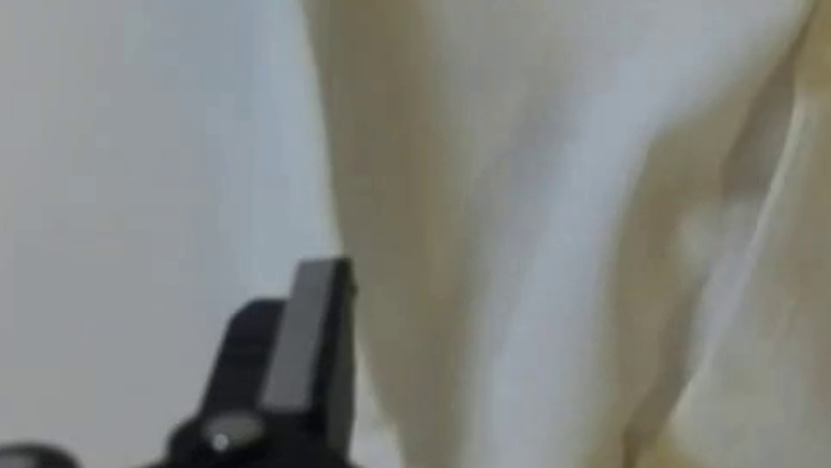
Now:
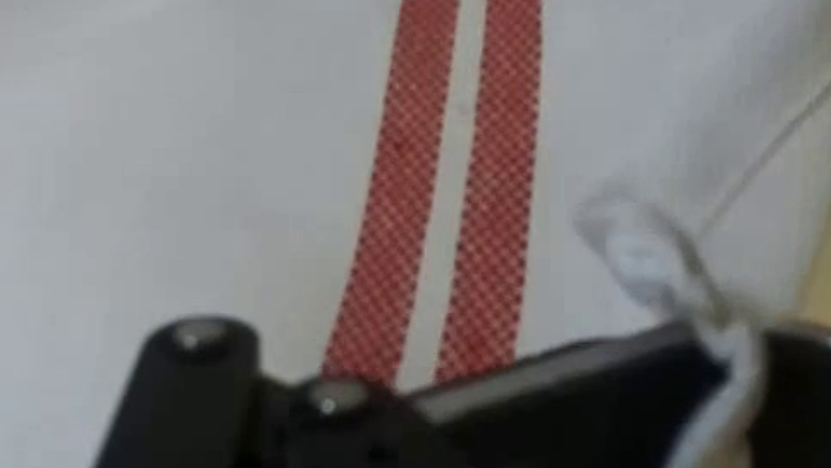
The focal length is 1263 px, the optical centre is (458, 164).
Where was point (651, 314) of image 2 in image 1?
moved
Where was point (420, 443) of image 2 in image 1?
on the gripper
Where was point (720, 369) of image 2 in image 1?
on the gripper
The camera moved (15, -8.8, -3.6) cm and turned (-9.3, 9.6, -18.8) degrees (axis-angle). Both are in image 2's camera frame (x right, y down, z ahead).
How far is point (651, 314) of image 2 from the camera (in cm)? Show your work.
In image 1: it moved, so can't triangulate
Estimated depth ≈ 15.5 cm
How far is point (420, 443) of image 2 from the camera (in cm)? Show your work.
In image 1: it moves with the camera, so can't triangulate
Estimated depth ≈ 11.2 cm
